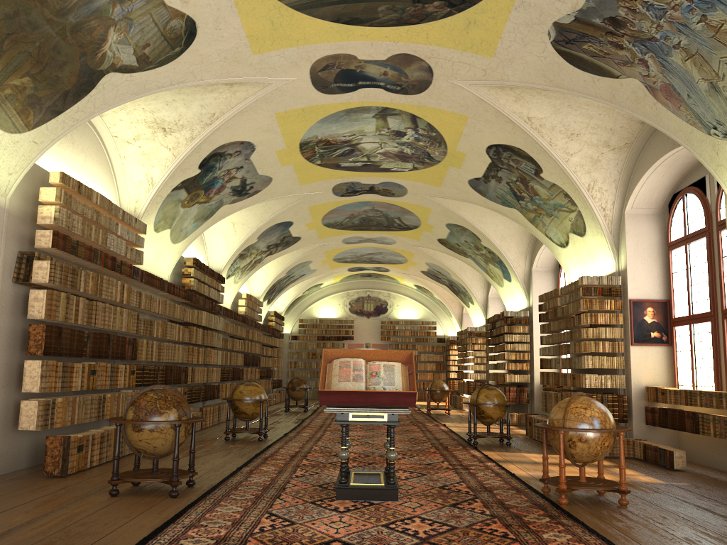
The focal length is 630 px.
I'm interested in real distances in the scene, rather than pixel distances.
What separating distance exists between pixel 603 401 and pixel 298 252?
17.5 m

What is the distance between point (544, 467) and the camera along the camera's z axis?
8956 millimetres

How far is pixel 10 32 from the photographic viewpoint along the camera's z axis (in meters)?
7.88

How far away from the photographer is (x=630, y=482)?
32.7 ft

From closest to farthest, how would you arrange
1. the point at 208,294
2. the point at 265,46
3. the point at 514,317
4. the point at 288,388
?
the point at 265,46 < the point at 208,294 < the point at 514,317 < the point at 288,388

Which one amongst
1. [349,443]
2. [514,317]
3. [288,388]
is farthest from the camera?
[288,388]

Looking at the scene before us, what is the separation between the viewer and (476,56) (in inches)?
441

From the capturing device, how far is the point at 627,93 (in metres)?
10.1

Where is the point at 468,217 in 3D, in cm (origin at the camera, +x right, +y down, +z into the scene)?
(349, -224, 2083)

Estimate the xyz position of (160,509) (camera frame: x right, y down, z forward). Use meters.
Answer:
(-2.43, 2.69, 7.54)

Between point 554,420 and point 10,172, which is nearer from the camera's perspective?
point 554,420

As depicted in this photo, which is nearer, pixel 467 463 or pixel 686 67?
pixel 686 67

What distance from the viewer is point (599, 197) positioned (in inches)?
547

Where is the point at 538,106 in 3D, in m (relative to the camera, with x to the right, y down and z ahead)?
(3.48, -3.55, 12.53)

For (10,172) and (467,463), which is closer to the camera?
(10,172)

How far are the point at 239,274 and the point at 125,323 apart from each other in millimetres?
11397

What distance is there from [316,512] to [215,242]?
1545 centimetres

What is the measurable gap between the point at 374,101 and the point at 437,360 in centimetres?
2630

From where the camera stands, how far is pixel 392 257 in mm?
31764

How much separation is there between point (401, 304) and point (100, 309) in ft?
94.4

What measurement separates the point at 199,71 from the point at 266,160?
5147mm

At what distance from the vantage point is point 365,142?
16.2m

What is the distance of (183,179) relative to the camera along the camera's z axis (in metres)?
14.5
